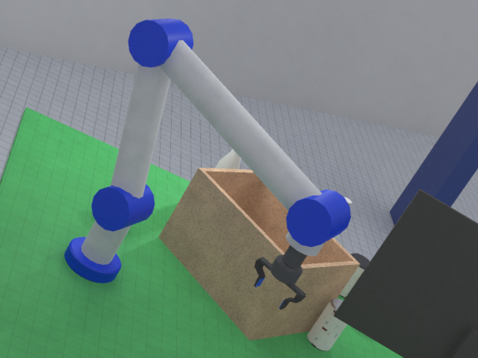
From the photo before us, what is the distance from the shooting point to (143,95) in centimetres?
227.0

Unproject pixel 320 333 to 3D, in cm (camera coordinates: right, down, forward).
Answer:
(19.8, 37.6, 263.1)

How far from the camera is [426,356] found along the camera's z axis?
8.372 ft

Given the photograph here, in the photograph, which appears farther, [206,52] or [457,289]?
[206,52]

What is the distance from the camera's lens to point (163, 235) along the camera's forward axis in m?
2.710

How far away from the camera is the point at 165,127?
204.10 inches

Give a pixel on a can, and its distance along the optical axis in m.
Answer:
[326, 327], 2.620 m

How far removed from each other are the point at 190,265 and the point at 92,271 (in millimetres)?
336

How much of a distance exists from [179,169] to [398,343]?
2441 millimetres

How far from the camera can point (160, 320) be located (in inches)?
94.75

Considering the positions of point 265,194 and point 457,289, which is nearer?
point 457,289

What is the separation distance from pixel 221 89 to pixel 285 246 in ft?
2.231

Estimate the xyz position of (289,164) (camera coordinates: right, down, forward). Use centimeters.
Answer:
(10.1, -2.9, 217.1)

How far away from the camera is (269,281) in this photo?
2.489 m

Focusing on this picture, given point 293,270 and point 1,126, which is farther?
point 1,126

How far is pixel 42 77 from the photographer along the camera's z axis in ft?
16.295

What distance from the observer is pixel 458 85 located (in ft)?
23.510

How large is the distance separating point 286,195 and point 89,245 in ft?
1.650
